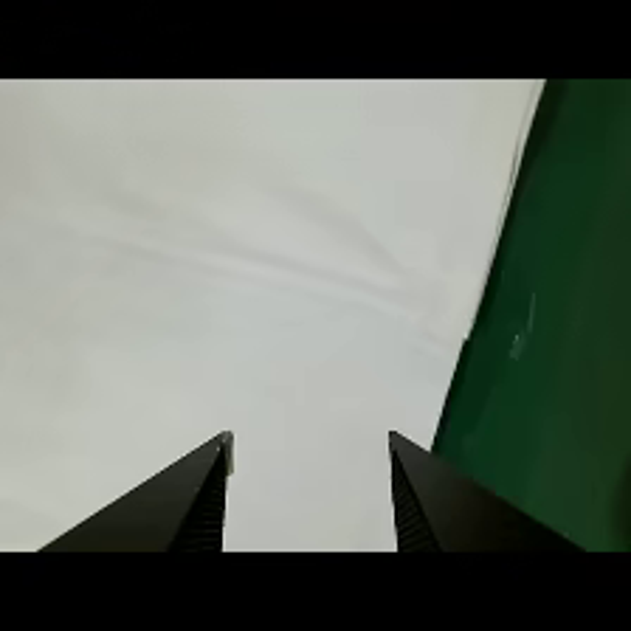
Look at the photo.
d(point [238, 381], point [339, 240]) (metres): 0.101
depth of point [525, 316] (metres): 0.331
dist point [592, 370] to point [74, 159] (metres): 0.303
